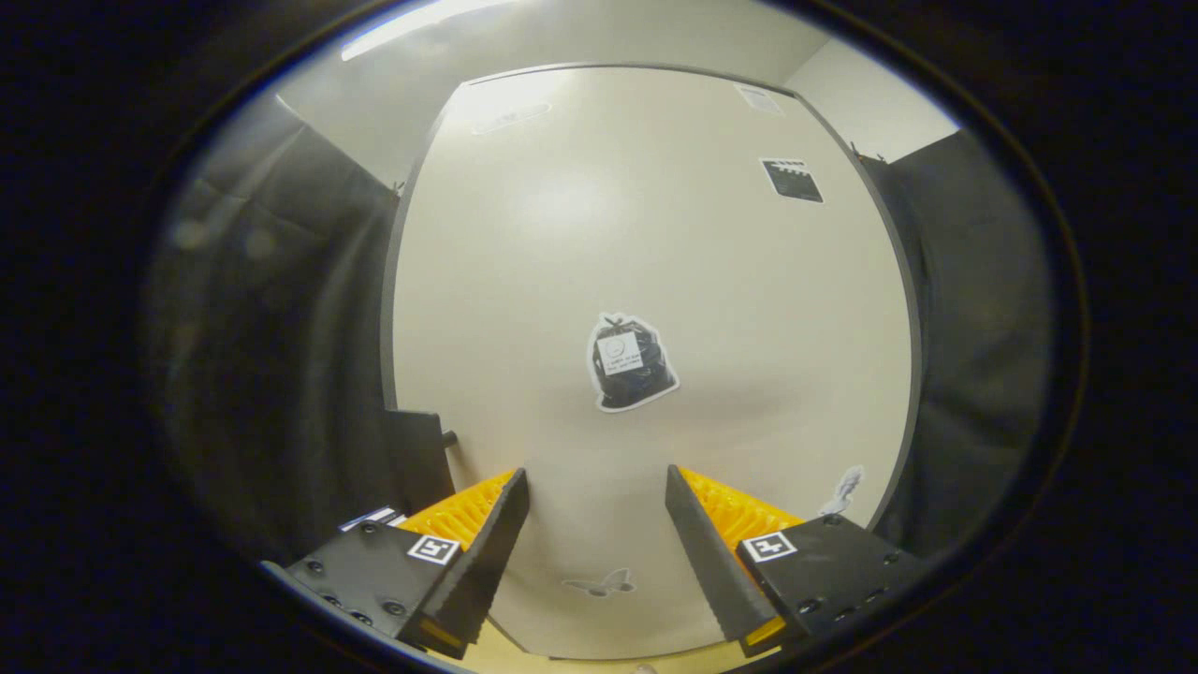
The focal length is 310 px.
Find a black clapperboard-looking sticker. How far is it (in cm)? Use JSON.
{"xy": [788, 171], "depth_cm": 15.5}
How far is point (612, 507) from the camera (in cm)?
14.6
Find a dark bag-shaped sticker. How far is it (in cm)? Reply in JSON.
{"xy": [634, 377], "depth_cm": 15.1}
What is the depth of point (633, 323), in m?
0.154
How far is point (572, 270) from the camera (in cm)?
16.0
